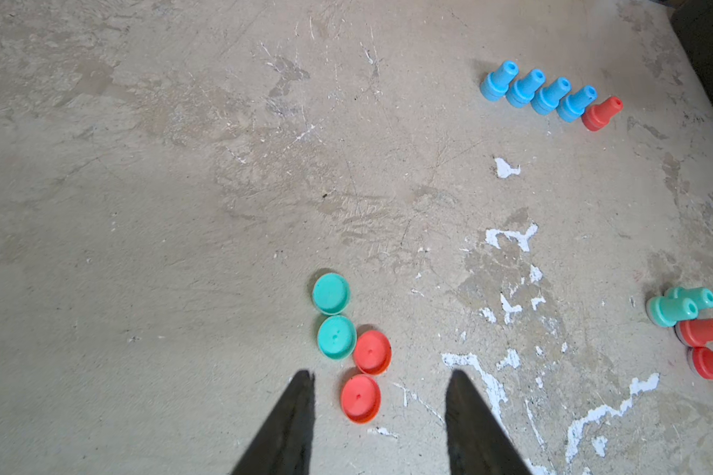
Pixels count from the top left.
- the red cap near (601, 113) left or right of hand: Right
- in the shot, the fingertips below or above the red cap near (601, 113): Below
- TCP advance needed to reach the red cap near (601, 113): 34.1 cm
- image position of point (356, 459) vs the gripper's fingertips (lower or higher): Lower
